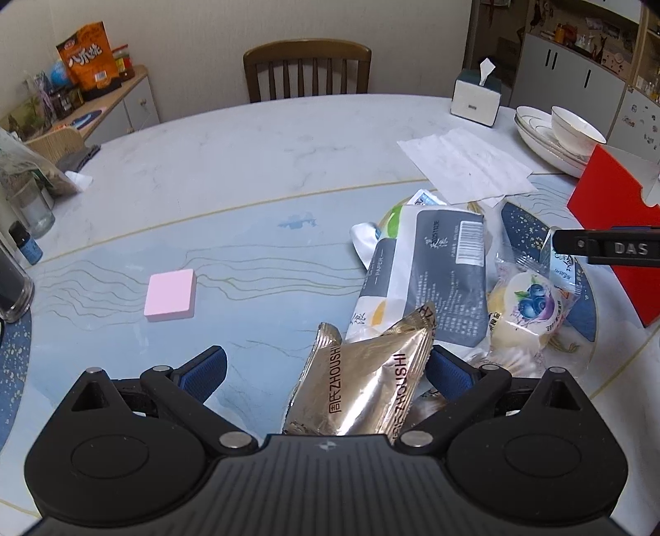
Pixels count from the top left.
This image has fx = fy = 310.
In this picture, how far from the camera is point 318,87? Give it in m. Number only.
1.041
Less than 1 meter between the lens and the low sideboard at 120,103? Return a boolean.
true
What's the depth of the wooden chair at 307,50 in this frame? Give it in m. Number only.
0.894
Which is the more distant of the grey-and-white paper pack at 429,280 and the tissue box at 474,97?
tissue box
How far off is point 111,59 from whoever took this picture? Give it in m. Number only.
0.600
